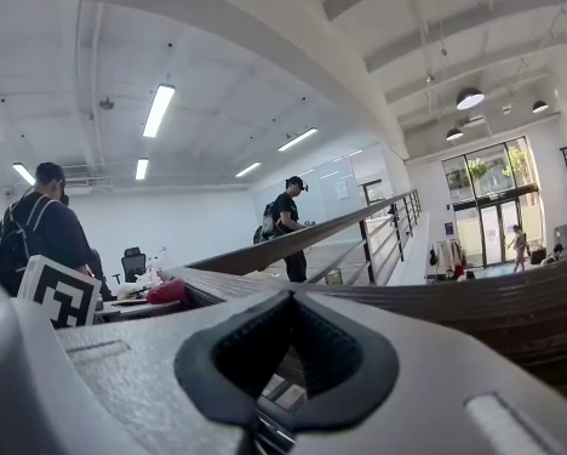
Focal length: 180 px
i need the depth for point (278, 58)
Tell me briefly.

0.92 meters, roughly.

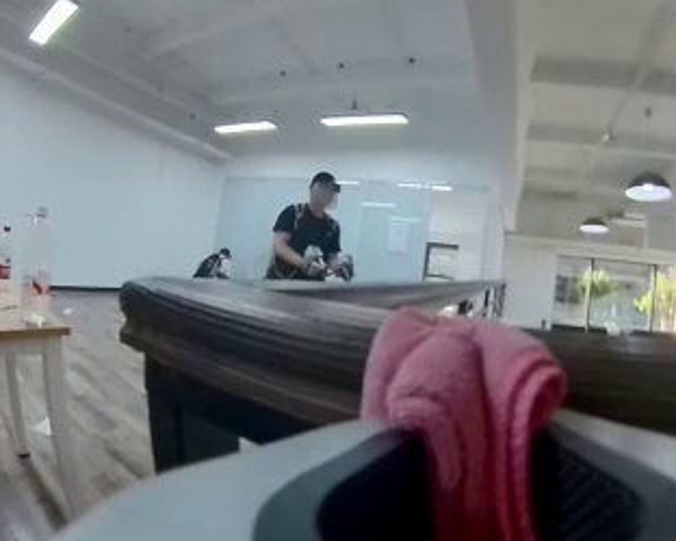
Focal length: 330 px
i need the depth for point (525, 226)
Tell me briefly.

4.99 meters, roughly.

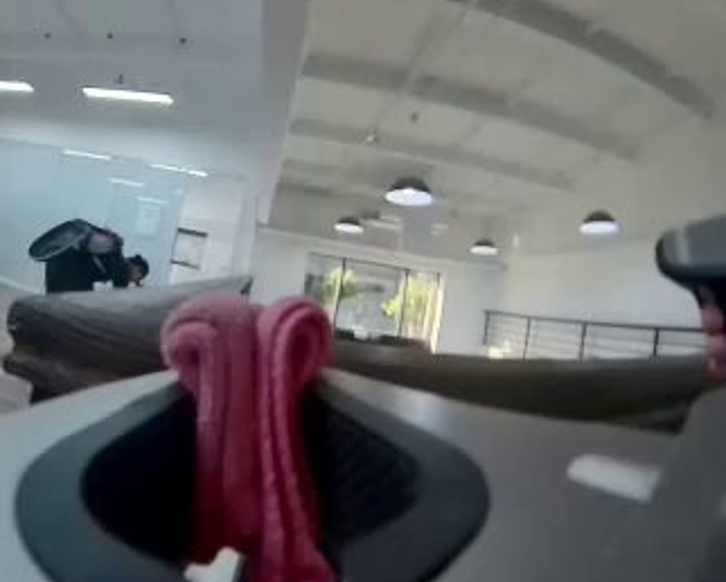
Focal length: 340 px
i need the depth for point (409, 199)
Tell me briefly.

3.92 meters, roughly.

